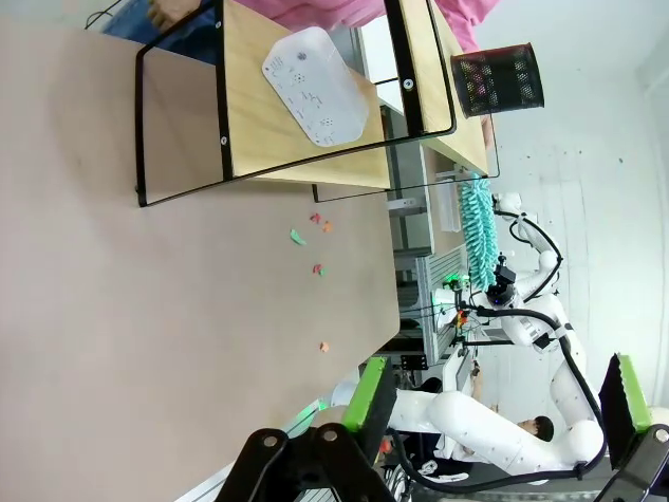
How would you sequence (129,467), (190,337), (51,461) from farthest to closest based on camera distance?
(190,337), (129,467), (51,461)

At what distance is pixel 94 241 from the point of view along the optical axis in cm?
38.1

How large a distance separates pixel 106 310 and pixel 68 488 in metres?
0.211

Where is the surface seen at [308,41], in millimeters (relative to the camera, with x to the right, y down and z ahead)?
(-29, -224, 366)

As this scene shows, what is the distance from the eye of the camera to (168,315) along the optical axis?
19.34 inches

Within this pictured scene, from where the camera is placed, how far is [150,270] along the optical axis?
0.470 metres

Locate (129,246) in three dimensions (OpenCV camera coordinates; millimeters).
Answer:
(-259, -8, 436)

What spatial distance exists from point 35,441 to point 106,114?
385 mm

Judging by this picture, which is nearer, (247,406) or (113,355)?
(113,355)

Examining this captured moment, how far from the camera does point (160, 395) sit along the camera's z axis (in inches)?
17.50

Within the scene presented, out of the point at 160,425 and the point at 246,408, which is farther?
the point at 246,408

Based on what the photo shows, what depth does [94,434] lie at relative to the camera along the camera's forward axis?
328mm

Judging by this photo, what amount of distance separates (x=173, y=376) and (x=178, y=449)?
0.345 feet

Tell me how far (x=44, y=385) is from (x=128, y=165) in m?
0.291

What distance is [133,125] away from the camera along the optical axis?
17.76 inches

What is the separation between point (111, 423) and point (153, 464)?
92mm

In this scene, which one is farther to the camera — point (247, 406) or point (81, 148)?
point (247, 406)

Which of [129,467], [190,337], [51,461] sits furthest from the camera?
[190,337]

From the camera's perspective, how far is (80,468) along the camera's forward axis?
29.5 cm

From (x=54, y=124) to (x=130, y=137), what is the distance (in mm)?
127

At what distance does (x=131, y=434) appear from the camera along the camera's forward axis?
0.380 meters

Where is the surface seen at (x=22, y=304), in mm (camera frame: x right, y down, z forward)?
(-301, 47, 278)

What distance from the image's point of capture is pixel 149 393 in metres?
0.428
